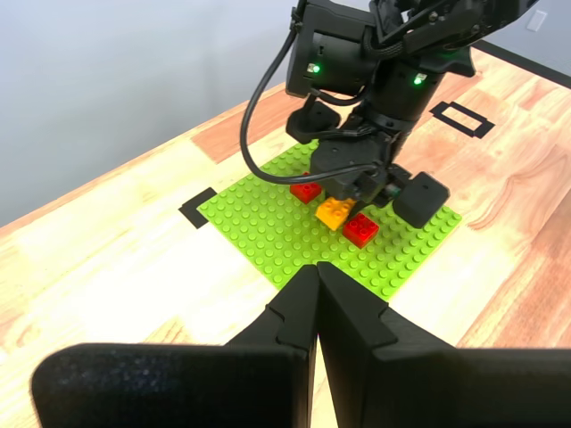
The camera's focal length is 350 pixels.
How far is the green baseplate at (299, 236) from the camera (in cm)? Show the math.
Physical size ~ 26.9 cm
Endpoints: (212, 222), (425, 258)
Size in pixels = sqrt((425 - 212)**2 + (258 - 222)**2) = 216 px
Distance from the camera = focal length * physical size / size in pixels = 350 * 26.9 / 216 = 43.6 cm
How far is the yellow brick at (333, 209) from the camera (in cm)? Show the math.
Physical size ~ 3.4 cm
Endpoints: (323, 202), (346, 217)
Size in pixels = sqrt((346 - 323)**2 + (217 - 202)**2) = 27 px
Distance from the camera = focal length * physical size / size in pixels = 350 * 3.4 / 27 = 44.1 cm
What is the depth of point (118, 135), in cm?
107.6
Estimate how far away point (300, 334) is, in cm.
6.1
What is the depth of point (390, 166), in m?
0.37
